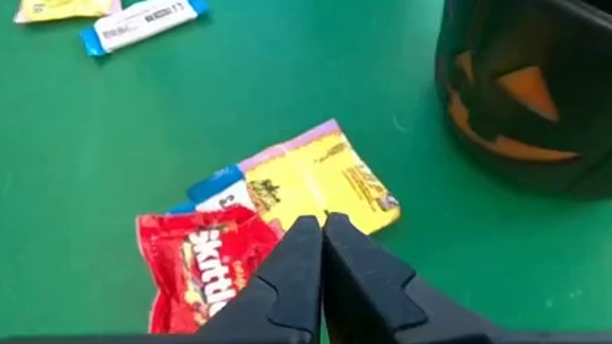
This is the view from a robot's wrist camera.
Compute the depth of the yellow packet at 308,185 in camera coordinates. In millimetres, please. Around 272 mm.
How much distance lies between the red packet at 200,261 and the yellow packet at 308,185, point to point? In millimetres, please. Around 76 mm.
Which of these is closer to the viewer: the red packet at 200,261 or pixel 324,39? The red packet at 200,261.
